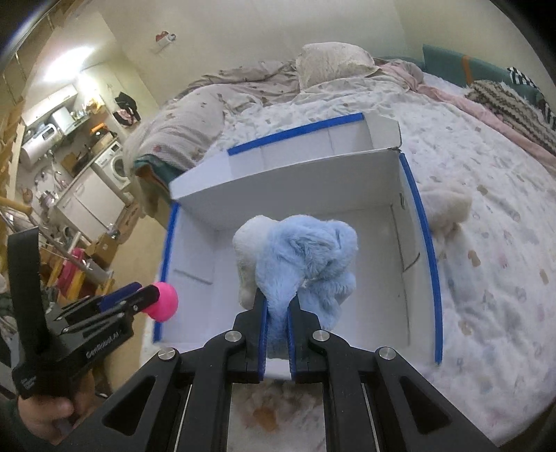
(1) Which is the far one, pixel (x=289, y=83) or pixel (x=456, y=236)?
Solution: pixel (x=289, y=83)
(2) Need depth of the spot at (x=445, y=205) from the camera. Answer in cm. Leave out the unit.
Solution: 23.1
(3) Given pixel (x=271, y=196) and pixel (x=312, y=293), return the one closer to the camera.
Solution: pixel (x=312, y=293)
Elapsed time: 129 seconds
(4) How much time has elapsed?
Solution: 129 seconds
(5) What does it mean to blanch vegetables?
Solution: Boil them briefly, then cool them in ice water.
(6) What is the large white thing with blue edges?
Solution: It is an open box or bin with some soft, fluffy items inside.
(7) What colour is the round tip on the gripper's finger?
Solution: The round tip is pink.
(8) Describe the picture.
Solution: A gripper reaches toward a white, blue-edged container holding fluffy items on a bed, with a cluttered kitchen area in the background.
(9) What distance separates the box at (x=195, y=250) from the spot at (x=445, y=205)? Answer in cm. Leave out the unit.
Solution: 40.4
